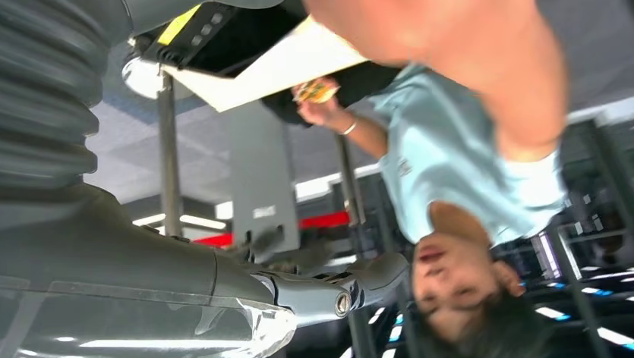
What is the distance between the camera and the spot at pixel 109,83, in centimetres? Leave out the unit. 151.3
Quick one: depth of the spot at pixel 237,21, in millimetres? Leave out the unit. 392
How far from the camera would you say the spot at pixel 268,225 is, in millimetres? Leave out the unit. 1033
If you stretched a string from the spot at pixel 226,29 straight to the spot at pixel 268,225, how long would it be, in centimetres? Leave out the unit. 71.9
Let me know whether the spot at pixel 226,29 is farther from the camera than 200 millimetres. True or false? true
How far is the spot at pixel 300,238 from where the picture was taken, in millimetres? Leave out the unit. 1023
